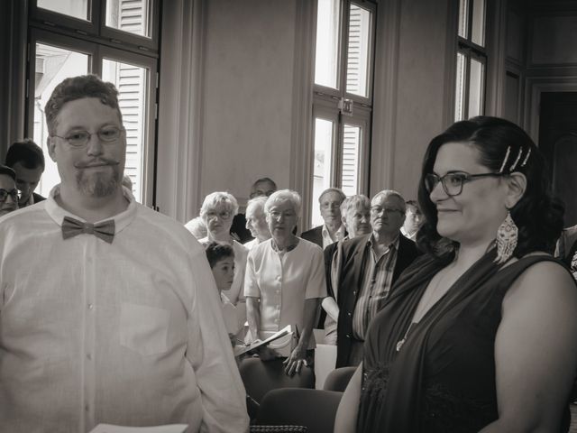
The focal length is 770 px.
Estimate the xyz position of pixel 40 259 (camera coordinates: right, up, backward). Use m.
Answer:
(-0.57, -0.10, -1.78)

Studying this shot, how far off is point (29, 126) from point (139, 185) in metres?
1.34

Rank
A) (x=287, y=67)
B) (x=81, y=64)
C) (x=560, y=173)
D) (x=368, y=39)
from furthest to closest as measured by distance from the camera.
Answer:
(x=560, y=173), (x=368, y=39), (x=287, y=67), (x=81, y=64)

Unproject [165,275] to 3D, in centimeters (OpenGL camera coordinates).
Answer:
(-30, -14, -186)

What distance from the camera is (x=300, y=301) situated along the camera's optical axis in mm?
4637

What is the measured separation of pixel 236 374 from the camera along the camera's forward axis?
6.36ft

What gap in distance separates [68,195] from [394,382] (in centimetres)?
93

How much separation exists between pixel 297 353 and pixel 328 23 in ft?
18.0

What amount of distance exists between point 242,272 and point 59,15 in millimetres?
2485

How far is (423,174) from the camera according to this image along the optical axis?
6.92 ft

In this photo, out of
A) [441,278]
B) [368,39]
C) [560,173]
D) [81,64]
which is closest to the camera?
[441,278]

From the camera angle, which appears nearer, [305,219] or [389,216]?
[389,216]

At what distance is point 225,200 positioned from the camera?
493 cm

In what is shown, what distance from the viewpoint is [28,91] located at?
17.7ft

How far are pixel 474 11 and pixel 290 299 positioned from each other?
30.5ft

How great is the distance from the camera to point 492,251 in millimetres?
1930

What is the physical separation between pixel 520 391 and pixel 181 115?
210 inches

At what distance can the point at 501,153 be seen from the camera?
6.29 feet

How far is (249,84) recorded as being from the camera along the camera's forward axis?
745cm

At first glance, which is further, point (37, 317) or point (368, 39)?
point (368, 39)

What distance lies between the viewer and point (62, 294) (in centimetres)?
178

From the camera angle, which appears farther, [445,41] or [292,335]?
[445,41]

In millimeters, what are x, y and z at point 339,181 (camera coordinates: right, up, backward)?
(615, 419, -9320)
